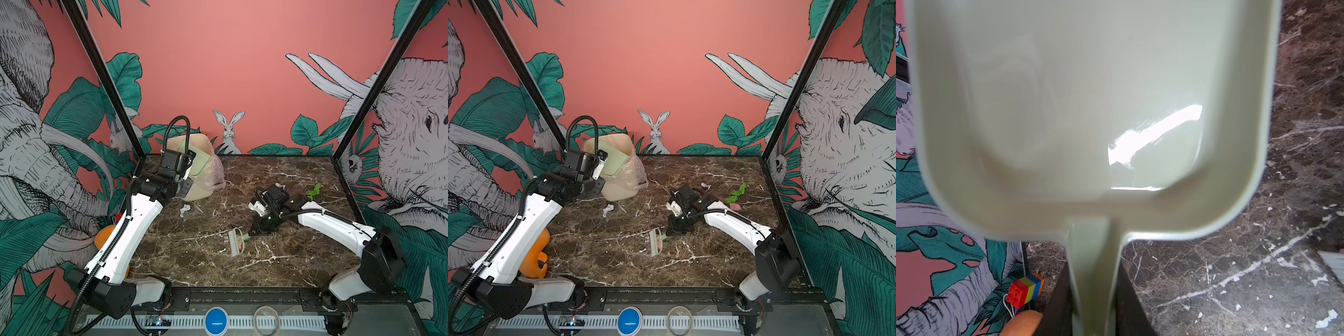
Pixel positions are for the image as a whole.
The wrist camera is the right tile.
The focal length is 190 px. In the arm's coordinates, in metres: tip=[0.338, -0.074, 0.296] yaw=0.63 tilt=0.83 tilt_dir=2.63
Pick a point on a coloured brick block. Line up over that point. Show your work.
Coloured brick block: at (1026, 289)
Where the gripper would land: (1156, 232)
Gap right in the image ≈ -0.253 m
Gap up in the image ≈ -0.103 m
Image right, in the arm's axes = (cos(yaw), sin(yaw)) = (cos(0.63), sin(0.63)) = (0.808, 0.589)
Image up, in the arm's axes = (-sin(yaw), cos(yaw)) = (-0.589, 0.808)
Move = gap right × image right + gap up × image up = -0.253 × (0.808, 0.589) + (-0.103) × (-0.589, 0.808) = (-0.144, -0.232) m
Goal = tip + move = (0.338, -0.074) + (-0.144, -0.232) = (0.194, -0.306) m
Distance to move = √((-0.144)² + (-0.232)²) = 0.273 m
Already lined up (within 0.02 m)? 0.273 ≥ 0.02, so no
